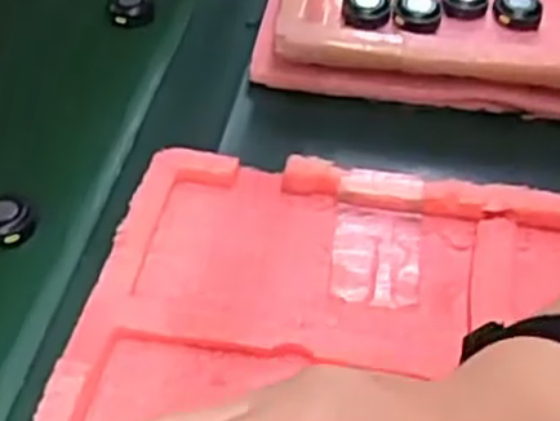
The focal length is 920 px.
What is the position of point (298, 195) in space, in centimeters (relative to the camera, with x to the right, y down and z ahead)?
(1.0, -0.8, 49.0)

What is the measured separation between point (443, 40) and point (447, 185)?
0.103m

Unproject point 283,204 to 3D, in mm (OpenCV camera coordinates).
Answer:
(2, -3, 490)

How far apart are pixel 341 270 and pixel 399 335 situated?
46mm

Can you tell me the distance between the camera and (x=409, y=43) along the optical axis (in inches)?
20.82

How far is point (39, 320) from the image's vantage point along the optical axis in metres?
0.499

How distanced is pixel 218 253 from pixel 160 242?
0.095 feet

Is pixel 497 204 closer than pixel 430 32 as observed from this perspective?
Yes

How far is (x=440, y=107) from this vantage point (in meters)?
0.554

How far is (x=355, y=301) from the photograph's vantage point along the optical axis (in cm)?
44.5

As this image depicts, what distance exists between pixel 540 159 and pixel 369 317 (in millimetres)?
182

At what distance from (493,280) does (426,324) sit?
1.84 inches

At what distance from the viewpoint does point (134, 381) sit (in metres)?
0.416

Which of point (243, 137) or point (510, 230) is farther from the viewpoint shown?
point (243, 137)

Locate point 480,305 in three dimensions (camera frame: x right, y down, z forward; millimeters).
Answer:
(99, 47, 450)

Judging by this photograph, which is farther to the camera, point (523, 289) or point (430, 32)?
point (430, 32)

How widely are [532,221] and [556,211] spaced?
0.046 feet

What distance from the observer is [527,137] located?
1.808 ft

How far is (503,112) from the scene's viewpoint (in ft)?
1.807

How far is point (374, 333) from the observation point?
0.431 metres

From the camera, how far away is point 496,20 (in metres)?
0.556
